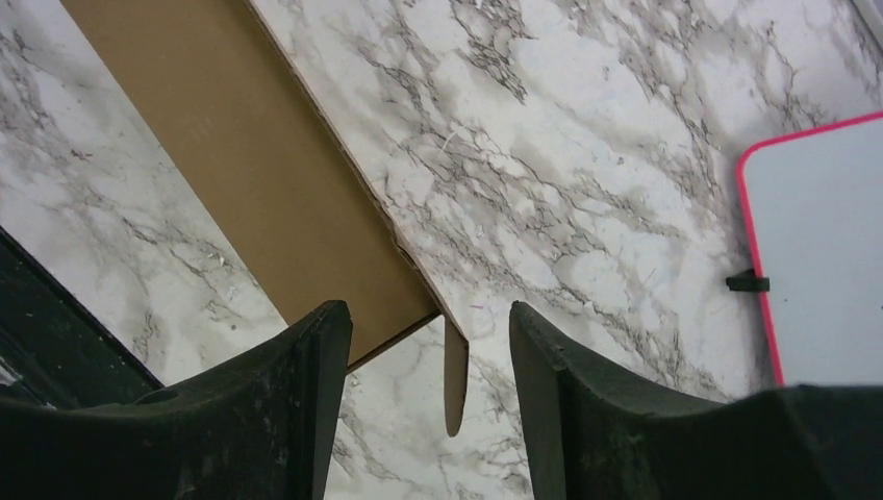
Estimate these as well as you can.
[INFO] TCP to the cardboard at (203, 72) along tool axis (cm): 9.4
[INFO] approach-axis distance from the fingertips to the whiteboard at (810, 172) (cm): 21.2
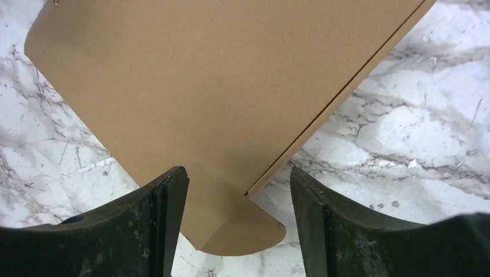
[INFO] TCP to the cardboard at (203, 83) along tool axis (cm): 7.8
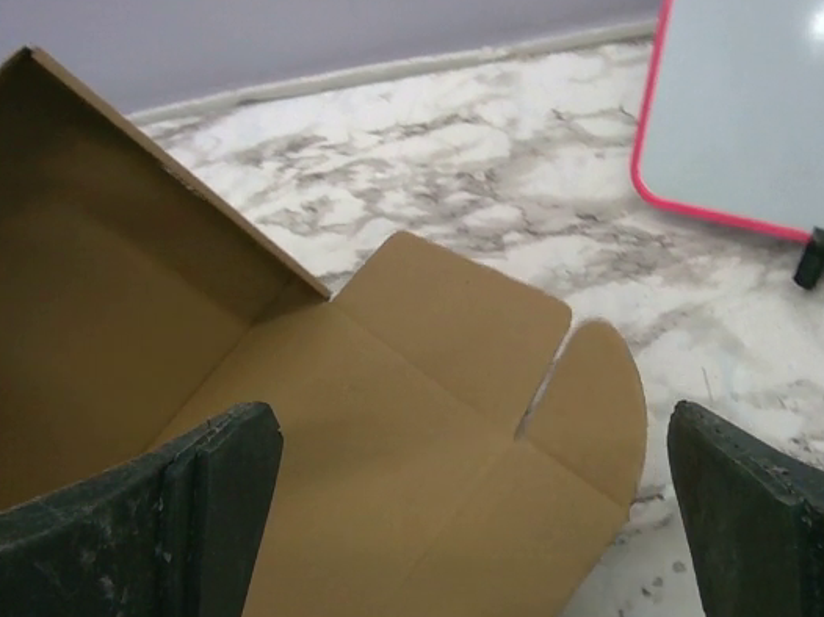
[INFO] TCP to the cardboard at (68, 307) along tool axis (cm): 16.5
